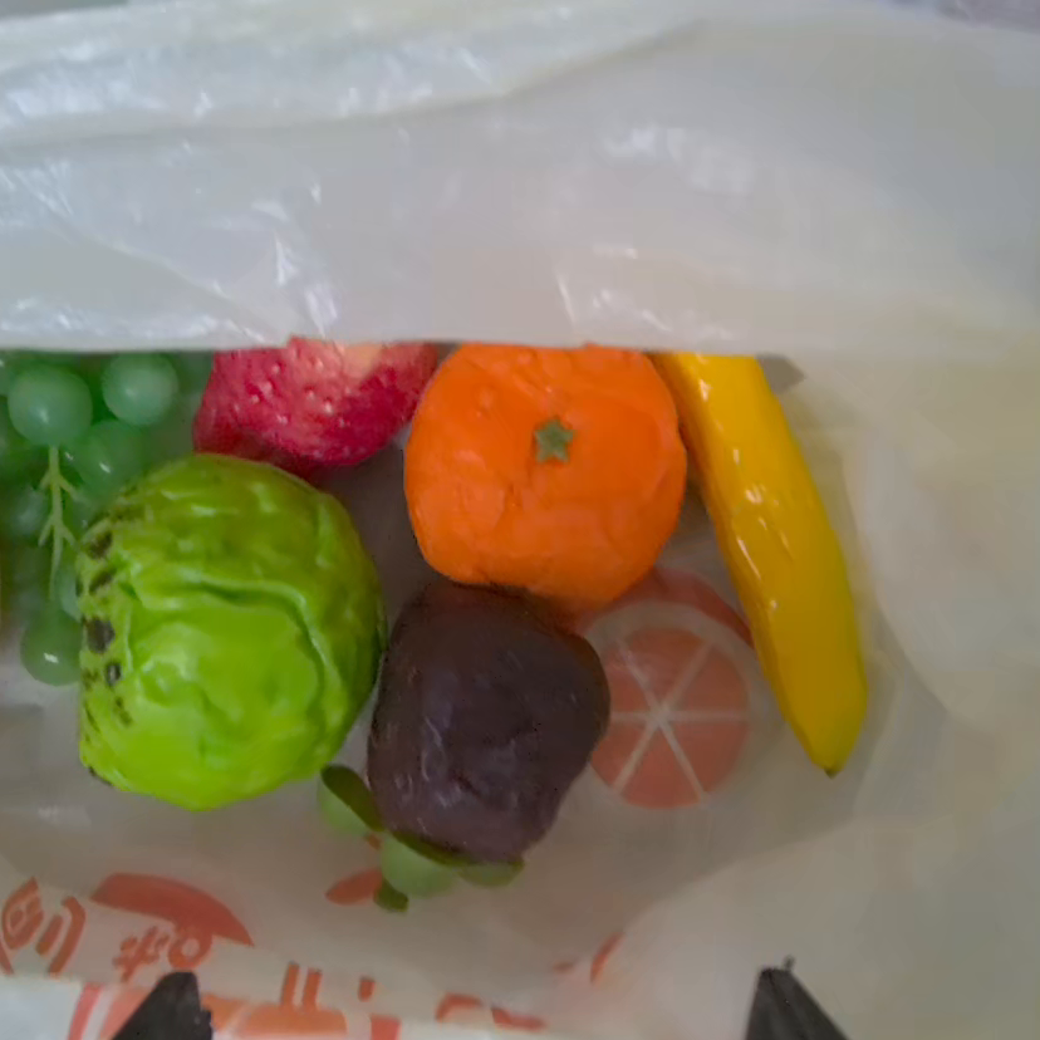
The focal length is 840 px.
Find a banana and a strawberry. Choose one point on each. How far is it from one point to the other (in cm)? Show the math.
Banana: pixel (759, 492), depth ≈ 19.9 cm
Strawberry: pixel (307, 408), depth ≈ 20.0 cm
Gap in the image plane ≈ 10.8 cm
Depth gap = 20.0 - 19.9 = 0.1 cm
Distance = √(gap in the image plane² + depth gap²) = √(10.8² + 0.1²) = 10.8 cm
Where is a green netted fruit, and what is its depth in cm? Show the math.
Pixel: (231, 602)
Edges: (83, 632), (384, 632)
Size in the image = 384 - 83 = 301 px
Physical size ≈ 6.2 cm
Depth = focal length · physical size / size in the image = 840 · 6.2 / 301 = 17.3 cm
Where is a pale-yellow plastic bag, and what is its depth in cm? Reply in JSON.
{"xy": [366, 126], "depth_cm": 12.2}
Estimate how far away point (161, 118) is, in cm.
12.2
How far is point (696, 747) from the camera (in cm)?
22.6
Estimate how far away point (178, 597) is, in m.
0.166
